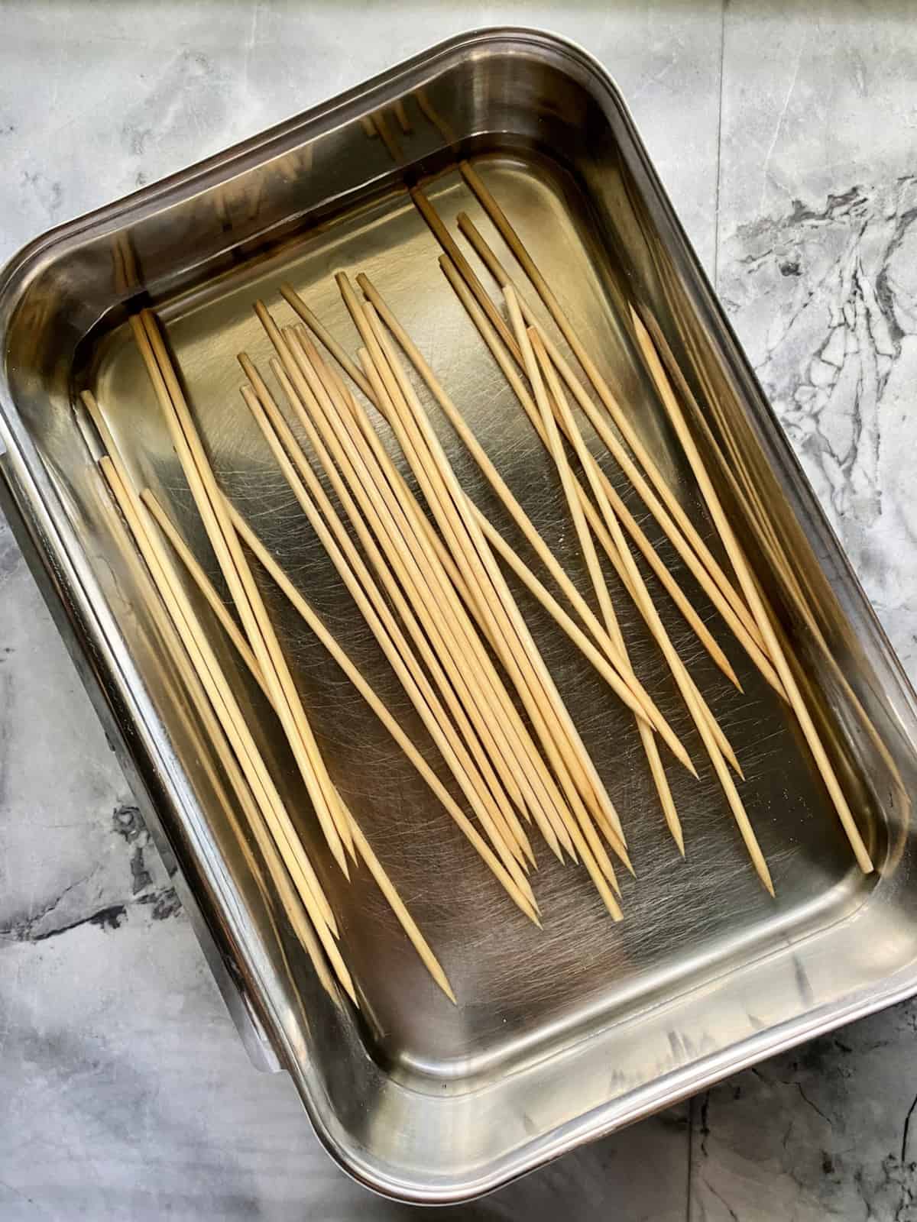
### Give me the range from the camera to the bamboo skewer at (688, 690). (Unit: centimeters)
46.5 centimeters.

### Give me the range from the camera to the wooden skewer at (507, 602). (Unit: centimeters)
45.7 centimeters.

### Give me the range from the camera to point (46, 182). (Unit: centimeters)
48.3 centimeters.

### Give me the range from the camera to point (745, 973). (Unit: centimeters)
47.0 centimeters.

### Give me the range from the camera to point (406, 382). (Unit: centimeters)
46.4 centimeters.

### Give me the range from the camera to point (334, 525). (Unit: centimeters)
46.4 centimeters.

